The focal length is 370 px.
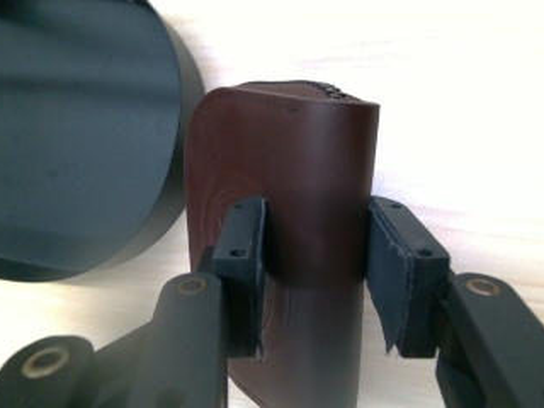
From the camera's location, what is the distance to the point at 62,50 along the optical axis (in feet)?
0.66

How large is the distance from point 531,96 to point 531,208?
0.158 feet

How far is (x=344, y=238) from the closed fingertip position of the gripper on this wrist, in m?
0.02

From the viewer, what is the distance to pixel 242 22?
0.18 meters

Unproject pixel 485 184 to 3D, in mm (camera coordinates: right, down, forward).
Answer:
(93, -8, 157)

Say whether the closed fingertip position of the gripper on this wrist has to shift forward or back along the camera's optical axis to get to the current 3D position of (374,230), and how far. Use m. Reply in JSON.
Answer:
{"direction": "back", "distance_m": 0.019}

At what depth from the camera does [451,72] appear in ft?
0.53

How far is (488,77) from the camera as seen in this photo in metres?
0.16

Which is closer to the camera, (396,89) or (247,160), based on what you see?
(247,160)

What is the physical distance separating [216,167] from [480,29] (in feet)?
0.43

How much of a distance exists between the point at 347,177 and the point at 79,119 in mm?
166

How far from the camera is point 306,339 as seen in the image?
9.6 cm

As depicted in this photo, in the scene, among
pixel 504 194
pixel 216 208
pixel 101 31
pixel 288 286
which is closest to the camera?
pixel 288 286

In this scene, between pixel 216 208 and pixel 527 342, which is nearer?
pixel 527 342

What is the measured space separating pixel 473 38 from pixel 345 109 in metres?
0.11

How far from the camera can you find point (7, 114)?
208 millimetres

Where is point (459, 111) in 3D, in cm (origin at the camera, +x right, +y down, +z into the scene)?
(8.3, -4.1, 16.0)

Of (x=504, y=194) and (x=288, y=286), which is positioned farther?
(x=504, y=194)

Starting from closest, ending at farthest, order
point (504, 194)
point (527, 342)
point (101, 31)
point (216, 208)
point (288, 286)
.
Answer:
point (527, 342) → point (288, 286) → point (216, 208) → point (504, 194) → point (101, 31)

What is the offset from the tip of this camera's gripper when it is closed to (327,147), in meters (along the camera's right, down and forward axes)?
(0.001, -0.020, -0.024)

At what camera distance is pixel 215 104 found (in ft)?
0.40

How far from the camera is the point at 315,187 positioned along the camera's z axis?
3.55 inches

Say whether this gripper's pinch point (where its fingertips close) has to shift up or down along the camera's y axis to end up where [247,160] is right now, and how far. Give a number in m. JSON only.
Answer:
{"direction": "up", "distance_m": 0.019}

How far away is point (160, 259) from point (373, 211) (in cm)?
12.5

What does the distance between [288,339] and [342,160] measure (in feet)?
0.17

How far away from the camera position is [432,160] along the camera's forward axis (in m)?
0.16

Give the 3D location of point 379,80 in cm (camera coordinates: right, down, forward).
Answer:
(4.9, -5.6, 16.7)
